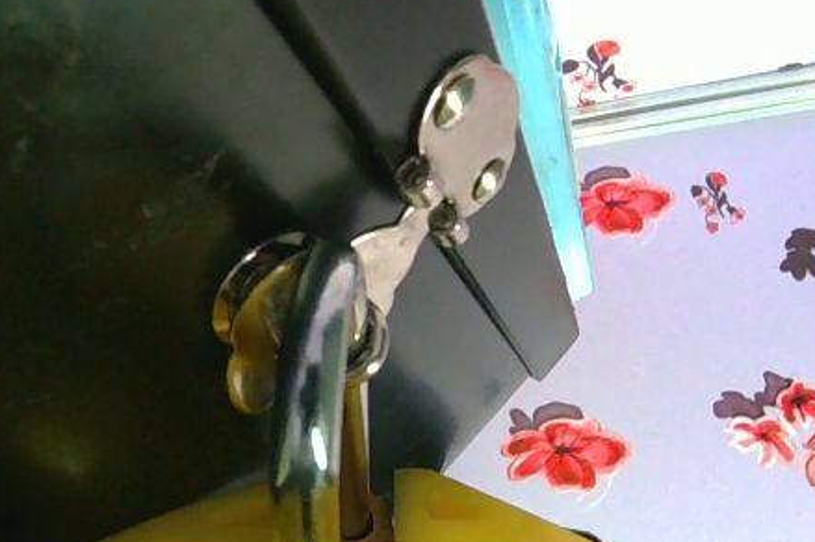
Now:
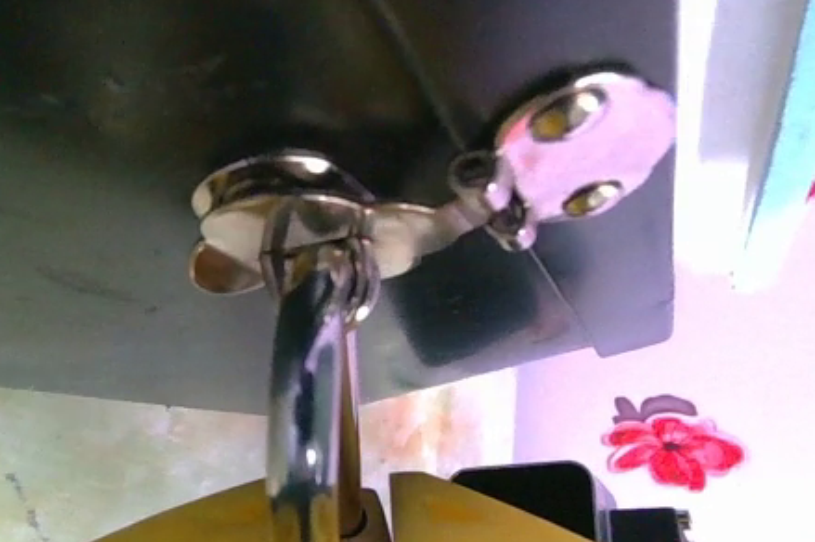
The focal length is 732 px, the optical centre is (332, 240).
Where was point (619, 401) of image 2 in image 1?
[513, 413]
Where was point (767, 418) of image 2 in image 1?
[644, 413]
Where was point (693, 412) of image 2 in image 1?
[579, 416]
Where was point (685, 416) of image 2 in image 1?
[573, 420]
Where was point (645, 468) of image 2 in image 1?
[541, 473]
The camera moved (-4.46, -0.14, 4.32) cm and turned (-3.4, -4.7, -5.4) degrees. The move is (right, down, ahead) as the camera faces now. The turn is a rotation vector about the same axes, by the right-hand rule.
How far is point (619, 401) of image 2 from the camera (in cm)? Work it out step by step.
In image 1: (513, 413)
Lens distortion: small
With the camera's turn undone = (513, 413) rotated by (3.4, 4.7, 5.4) degrees = (560, 390)
Parallax in x = 560 - 619 = -59 px
Pixels from centre = 560 - 332 = 228 px
Depth = (focal length · move right - pixels from centre · move ahead) / parallax = (732 · (-4.46) - 228 · 4.32) / (-59) = (-3264.72 - 984.96) / (-59) = -4249.68 / (-59) = 72.0 cm
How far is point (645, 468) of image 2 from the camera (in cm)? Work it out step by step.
In image 1: (541, 473)
Lens distortion: small
With the camera's turn undone = (541, 473) rotated by (3.4, 4.7, 5.4) degrees = (582, 453)
Parallax in x = 582 - 645 = -63 px
Pixels from centre = 582 - 332 = 250 px
Depth = (focal length · move right - pixels from centre · move ahead) / parallax = (732 · (-4.46) - 250 · 4.32) / (-63) = (-3264.72 - 1080) / (-63) = -4344.72 / (-63) = 69.0 cm
